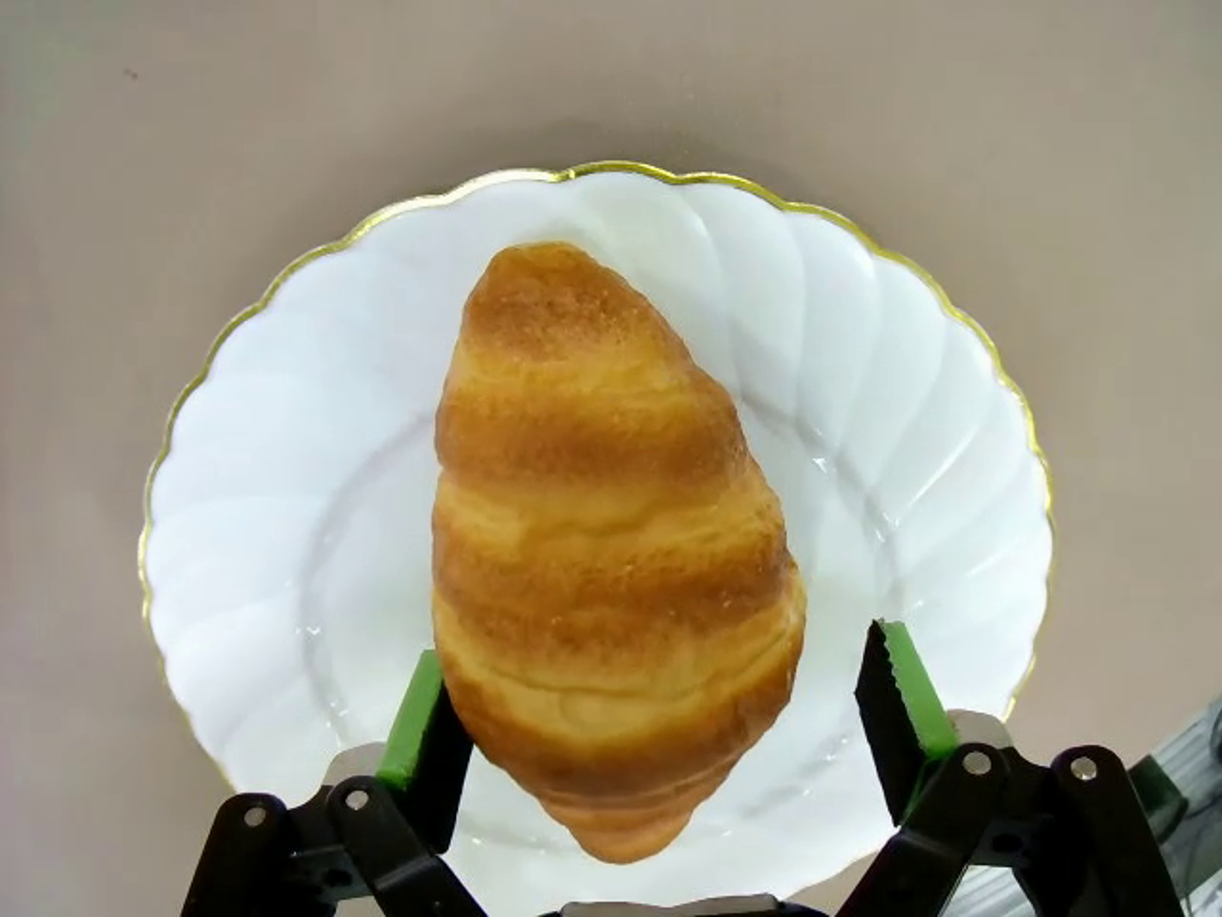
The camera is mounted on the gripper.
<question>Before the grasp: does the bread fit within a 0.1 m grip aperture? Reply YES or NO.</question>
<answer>YES</answer>
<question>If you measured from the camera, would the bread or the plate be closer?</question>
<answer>the bread</answer>
